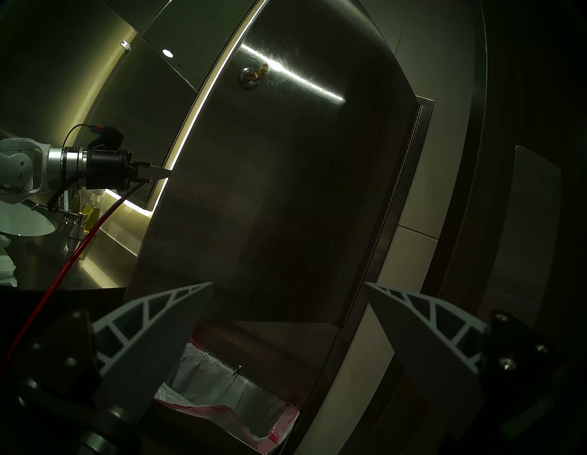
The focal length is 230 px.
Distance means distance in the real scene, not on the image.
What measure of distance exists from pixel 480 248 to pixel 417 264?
243mm

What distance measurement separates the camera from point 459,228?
0.20 metres

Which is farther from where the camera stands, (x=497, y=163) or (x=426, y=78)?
(x=426, y=78)

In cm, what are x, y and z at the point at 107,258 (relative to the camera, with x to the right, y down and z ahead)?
(-52.7, 9.5, 58.2)

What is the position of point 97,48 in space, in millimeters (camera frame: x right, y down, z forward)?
(-907, -835, 762)

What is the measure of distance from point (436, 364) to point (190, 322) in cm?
9.2

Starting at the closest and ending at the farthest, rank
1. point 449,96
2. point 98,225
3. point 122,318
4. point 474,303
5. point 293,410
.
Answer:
point 122,318 → point 474,303 → point 98,225 → point 449,96 → point 293,410

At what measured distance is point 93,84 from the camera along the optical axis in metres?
0.84

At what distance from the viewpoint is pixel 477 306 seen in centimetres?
18.7

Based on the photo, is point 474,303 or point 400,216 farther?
point 400,216

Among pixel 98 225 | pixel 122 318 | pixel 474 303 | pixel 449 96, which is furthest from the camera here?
pixel 449 96

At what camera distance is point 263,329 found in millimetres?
543

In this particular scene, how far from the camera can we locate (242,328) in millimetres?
562

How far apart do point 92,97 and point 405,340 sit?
4.730 ft

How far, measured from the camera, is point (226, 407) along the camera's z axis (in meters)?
0.52

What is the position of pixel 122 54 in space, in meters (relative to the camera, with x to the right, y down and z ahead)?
(-0.834, -0.857, 0.876)

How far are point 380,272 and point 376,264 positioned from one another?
16mm

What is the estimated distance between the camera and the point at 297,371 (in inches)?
19.97

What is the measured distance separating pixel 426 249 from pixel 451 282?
252 mm

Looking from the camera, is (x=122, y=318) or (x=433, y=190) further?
(x=433, y=190)

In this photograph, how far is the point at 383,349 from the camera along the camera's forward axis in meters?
0.41

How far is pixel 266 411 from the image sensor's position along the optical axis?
1.667ft

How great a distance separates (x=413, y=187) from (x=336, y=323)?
32.3 cm
